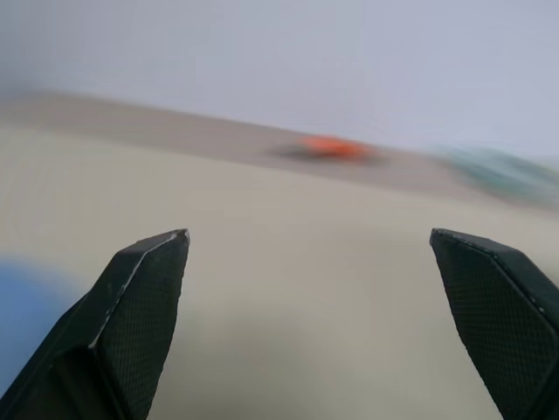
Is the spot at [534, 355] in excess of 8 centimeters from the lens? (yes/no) no
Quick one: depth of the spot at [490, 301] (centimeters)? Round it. 7 centimeters
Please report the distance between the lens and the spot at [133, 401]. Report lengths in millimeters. 65 millimeters
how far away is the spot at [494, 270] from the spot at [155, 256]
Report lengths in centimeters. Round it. 7 centimeters
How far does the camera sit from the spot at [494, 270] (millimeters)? 71 millimeters
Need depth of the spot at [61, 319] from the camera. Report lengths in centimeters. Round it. 6 centimeters
